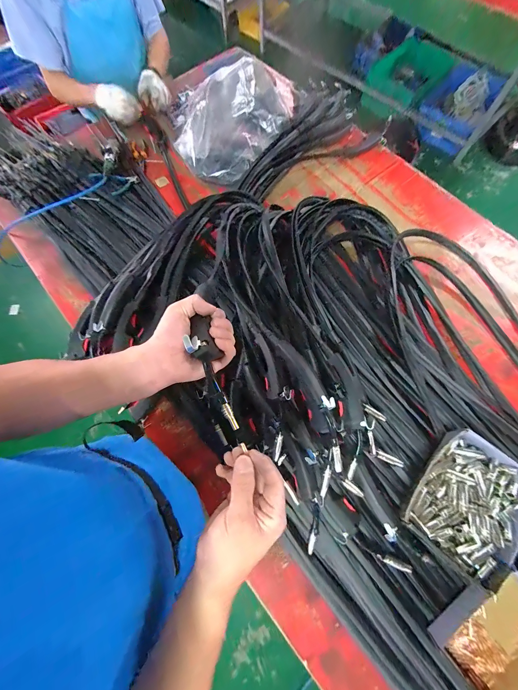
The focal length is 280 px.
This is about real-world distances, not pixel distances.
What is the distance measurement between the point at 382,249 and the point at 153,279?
26.78 inches

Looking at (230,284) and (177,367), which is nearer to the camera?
(177,367)

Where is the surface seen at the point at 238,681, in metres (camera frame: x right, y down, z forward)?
(-0.082, 1.381, 1.131)

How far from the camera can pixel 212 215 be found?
0.820 metres

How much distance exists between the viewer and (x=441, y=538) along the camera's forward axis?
0.544 m

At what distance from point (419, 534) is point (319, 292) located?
0.593 metres

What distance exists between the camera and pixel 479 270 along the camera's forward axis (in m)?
0.848

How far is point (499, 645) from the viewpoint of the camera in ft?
1.691

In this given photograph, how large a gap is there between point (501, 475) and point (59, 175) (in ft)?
4.799

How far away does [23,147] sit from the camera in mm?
970

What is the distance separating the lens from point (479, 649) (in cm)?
50.6

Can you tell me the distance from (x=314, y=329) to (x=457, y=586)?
0.583m

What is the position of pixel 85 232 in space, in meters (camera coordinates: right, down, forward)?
(-0.563, -0.368, 0.898)

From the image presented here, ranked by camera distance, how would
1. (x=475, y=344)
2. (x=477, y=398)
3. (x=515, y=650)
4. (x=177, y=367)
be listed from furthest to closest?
1. (x=475, y=344)
2. (x=477, y=398)
3. (x=515, y=650)
4. (x=177, y=367)

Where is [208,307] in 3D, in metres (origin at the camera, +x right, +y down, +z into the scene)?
(-0.070, -0.052, 0.384)

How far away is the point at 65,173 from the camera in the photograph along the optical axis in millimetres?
901

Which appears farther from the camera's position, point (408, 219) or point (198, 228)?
point (408, 219)

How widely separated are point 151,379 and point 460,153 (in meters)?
2.737

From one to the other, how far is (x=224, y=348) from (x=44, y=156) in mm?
1052

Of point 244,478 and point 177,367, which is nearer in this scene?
point 244,478

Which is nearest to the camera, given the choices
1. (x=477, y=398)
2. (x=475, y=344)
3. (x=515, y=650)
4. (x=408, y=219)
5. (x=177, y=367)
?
(x=177, y=367)

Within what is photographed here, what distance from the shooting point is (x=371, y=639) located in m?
0.555

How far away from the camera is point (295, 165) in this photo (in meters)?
0.958
